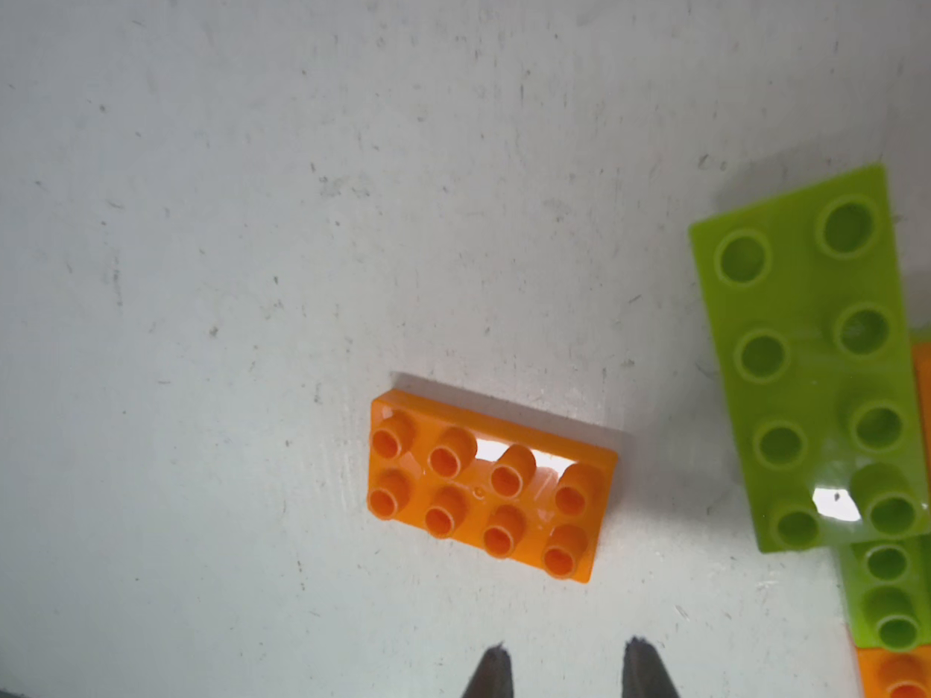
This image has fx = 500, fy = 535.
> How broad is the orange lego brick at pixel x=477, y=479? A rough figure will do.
Approx. 3 cm
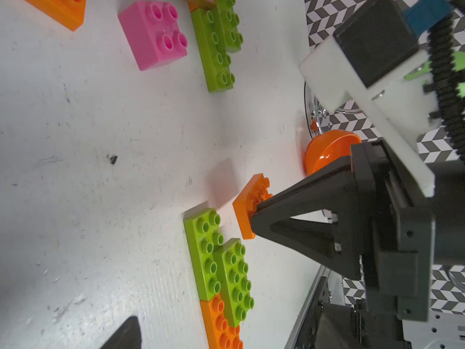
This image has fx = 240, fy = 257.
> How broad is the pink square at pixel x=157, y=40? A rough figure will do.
Approx. 4 cm
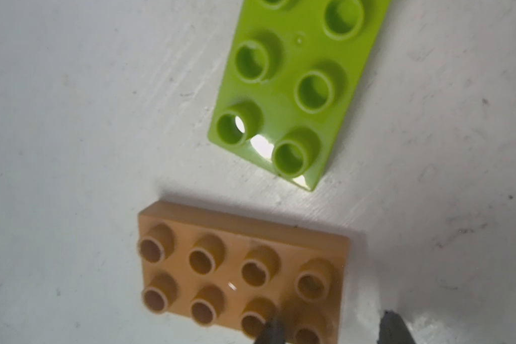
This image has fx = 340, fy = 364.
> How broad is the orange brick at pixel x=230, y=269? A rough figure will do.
Approx. 3 cm
